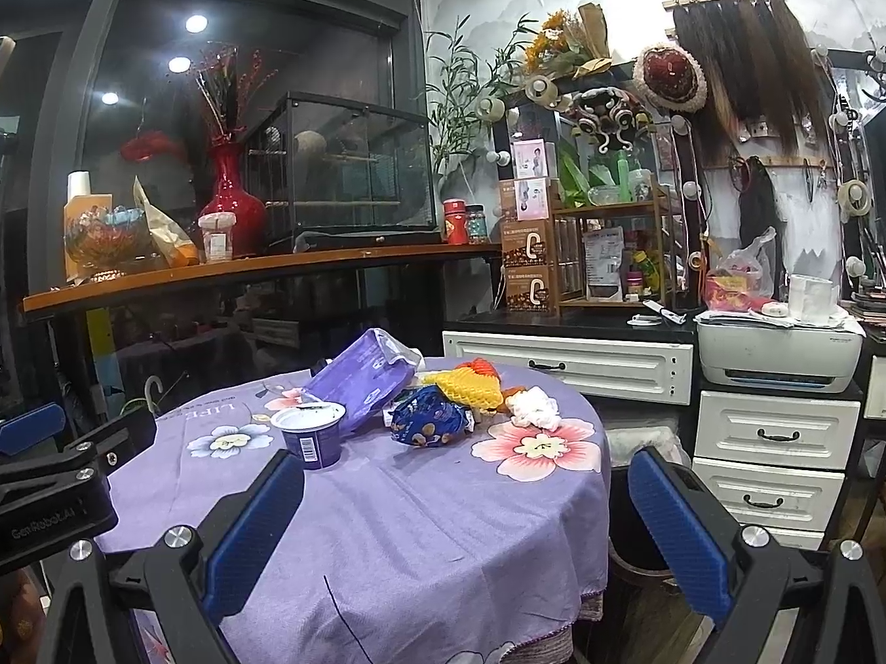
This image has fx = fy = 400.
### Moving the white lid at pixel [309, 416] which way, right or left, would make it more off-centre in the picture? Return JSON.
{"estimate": "left"}

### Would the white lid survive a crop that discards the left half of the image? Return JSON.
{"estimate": "no"}

